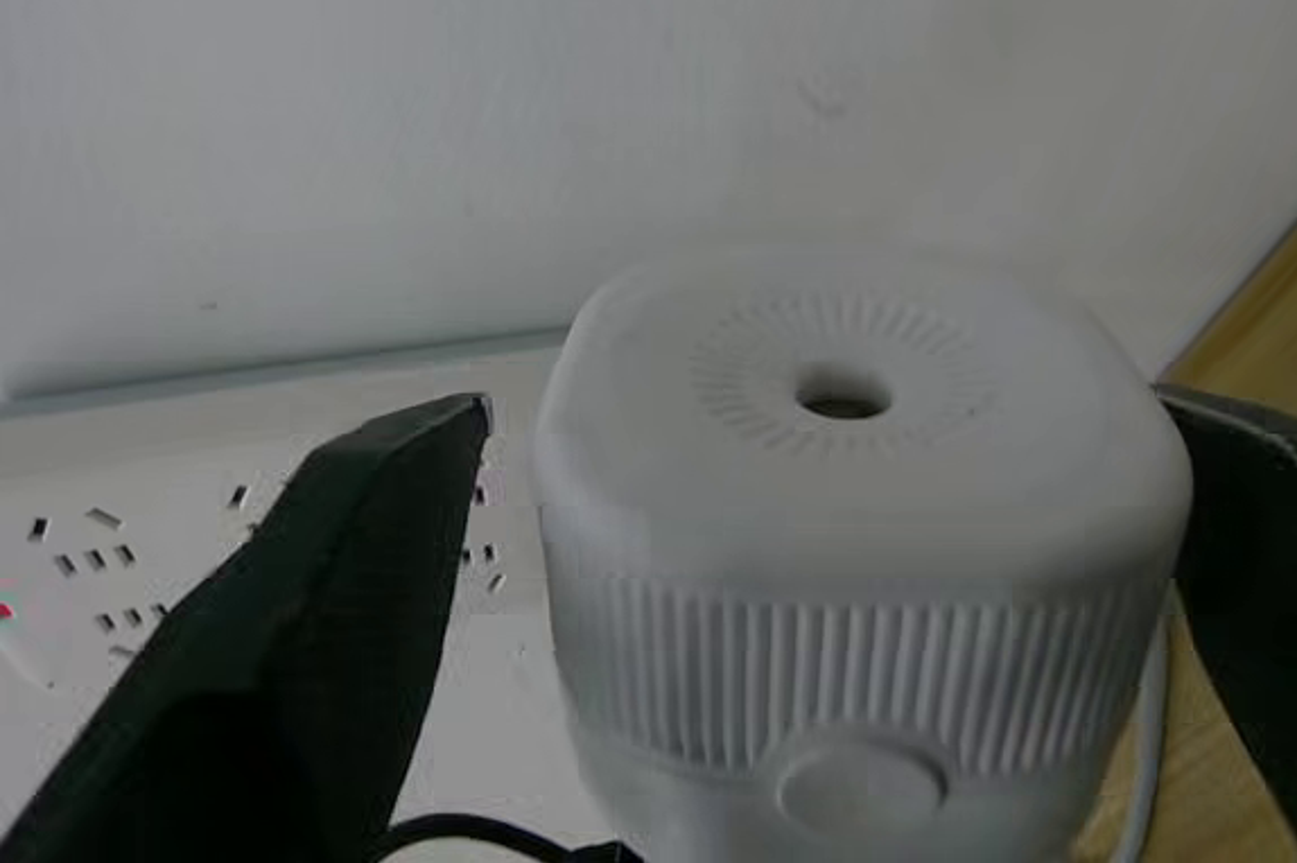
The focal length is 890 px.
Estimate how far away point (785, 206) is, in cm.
21.1
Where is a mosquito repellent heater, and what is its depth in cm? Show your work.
Location: (866, 493)
Opposite edges: (547, 556), (1173, 556)
Apparent span = 1173 − 547 = 626 px
Actual span ≈ 5.0 cm
Distance from the camera = focal length × actual span ÷ apparent span = 890 × 5.0 ÷ 626 = 7.1 cm
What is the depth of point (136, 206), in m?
0.186
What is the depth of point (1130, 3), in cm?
18.7
